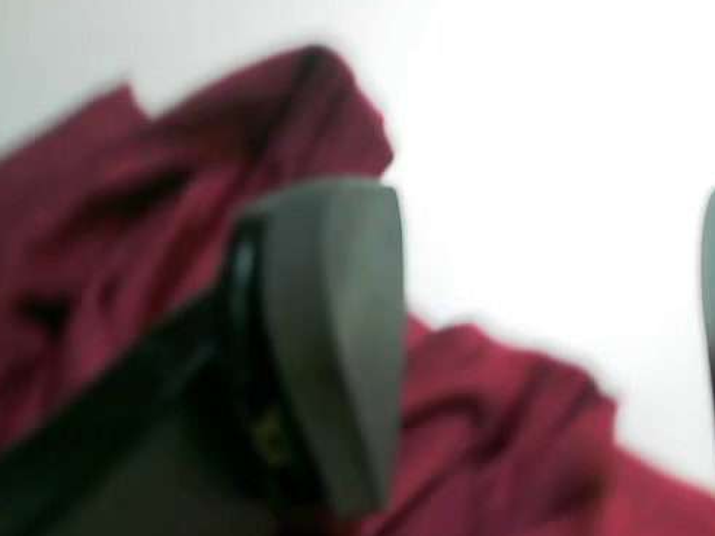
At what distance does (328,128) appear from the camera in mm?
223

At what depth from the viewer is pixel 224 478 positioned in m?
0.09

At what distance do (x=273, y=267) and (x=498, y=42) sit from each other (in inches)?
6.82

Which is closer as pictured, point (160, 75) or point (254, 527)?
point (254, 527)

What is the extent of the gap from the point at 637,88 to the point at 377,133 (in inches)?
3.13

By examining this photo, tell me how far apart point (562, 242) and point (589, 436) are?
5.5cm

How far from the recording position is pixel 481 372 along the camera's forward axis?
0.667 feet

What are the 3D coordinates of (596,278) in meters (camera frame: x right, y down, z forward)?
(0.066, 0.003, 0.214)

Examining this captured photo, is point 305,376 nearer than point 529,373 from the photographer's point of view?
Yes

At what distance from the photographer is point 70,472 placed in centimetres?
7.1

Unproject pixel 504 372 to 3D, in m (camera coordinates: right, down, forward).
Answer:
(0.038, 0.027, 0.204)

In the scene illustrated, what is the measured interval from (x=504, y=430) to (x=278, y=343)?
12.6 centimetres

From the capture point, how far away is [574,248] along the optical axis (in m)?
0.22

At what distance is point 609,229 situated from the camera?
21.8 cm

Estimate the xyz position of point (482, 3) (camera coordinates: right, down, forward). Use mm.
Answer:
(38, -80, 242)

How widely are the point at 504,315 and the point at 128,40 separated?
5.01 inches

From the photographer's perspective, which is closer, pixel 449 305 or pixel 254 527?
pixel 254 527

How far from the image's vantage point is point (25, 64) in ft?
0.79

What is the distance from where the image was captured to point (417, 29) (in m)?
0.24

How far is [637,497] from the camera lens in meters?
0.19

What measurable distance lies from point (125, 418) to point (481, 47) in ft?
0.61
